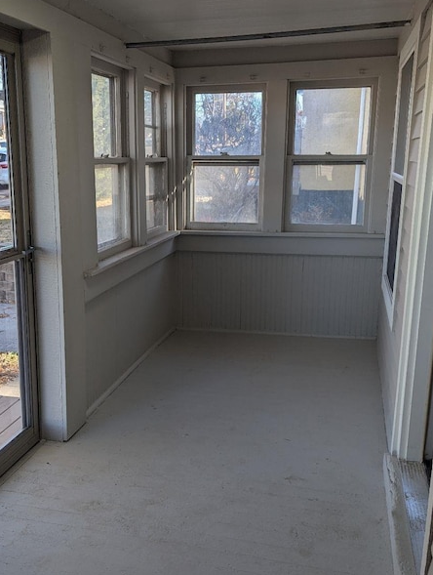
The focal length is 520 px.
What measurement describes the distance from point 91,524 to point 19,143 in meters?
1.81

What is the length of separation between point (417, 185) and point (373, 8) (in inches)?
54.0

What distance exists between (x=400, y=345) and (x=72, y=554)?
71.3 inches

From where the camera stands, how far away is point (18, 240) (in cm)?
262

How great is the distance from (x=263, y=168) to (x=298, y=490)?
9.16 ft

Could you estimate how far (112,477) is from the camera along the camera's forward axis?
2.58 m

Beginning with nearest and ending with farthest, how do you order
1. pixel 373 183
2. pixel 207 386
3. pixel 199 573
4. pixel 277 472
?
pixel 199 573 → pixel 277 472 → pixel 207 386 → pixel 373 183

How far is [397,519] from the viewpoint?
87.6 inches

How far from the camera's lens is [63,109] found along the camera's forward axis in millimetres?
2637

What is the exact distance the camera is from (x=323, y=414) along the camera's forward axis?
3279 mm

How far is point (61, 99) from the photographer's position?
2613 mm

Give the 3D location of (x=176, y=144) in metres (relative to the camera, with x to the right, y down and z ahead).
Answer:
(-0.36, -1.25, 4.57)

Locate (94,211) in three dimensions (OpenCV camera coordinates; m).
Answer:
(-0.74, -0.46, 3.11)

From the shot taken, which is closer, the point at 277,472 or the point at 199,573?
the point at 199,573

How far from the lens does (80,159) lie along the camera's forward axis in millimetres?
2894

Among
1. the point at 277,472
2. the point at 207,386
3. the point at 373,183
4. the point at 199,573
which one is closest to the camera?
the point at 199,573

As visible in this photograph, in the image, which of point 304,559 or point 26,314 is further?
point 26,314

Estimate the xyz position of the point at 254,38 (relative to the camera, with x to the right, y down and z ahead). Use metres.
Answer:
(0.22, -1.44, 3.01)

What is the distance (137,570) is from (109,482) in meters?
0.60

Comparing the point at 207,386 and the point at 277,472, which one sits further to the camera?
the point at 207,386

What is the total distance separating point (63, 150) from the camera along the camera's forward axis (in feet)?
8.73

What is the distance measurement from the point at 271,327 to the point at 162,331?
999mm

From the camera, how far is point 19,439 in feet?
8.95
